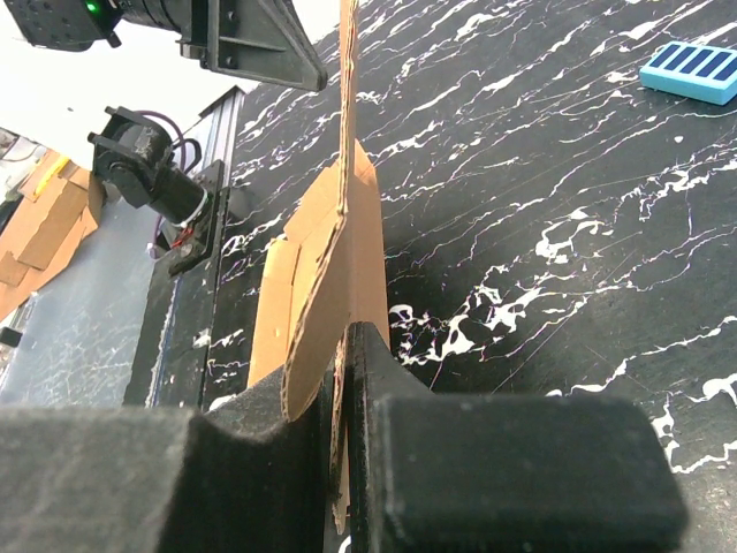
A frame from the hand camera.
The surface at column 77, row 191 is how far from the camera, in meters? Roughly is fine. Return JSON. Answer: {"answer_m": 0.89}
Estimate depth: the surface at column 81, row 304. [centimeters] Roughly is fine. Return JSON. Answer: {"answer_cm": 70}
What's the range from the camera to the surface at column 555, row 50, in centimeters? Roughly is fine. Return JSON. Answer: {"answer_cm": 38}
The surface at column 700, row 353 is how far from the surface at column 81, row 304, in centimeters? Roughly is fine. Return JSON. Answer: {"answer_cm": 77}
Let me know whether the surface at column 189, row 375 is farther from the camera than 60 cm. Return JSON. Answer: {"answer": false}
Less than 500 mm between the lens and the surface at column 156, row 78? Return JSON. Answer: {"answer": false}
